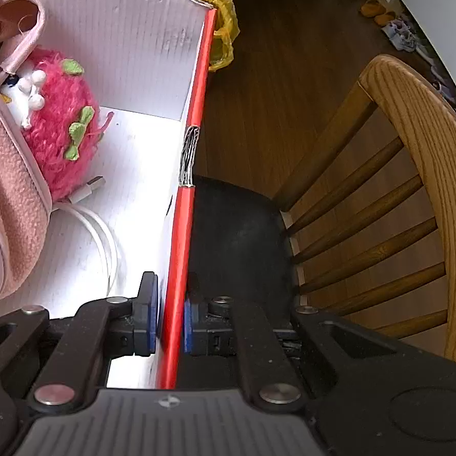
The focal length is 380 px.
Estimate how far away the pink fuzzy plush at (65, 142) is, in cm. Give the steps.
Physical size ≈ 6.6 cm
Edge pixels: (61, 199), (71, 74)
Apparent size = √((71 - 61)² + (199 - 74)²) = 125 px
Distance = focal length × physical size / apparent size = 380 × 6.6 / 125 = 20.1 cm
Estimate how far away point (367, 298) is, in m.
0.410
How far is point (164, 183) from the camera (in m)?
0.258
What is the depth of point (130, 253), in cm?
23.1
